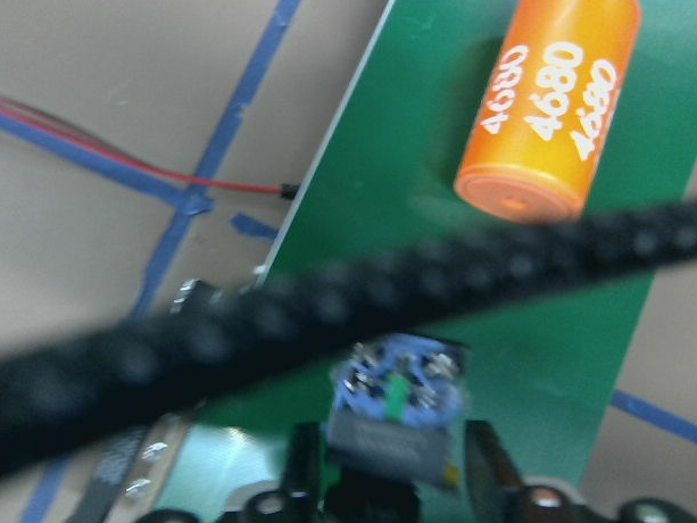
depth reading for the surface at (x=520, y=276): 7.6in
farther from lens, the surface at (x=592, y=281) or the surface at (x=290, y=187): the surface at (x=290, y=187)
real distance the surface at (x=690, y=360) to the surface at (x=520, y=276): 7.3in
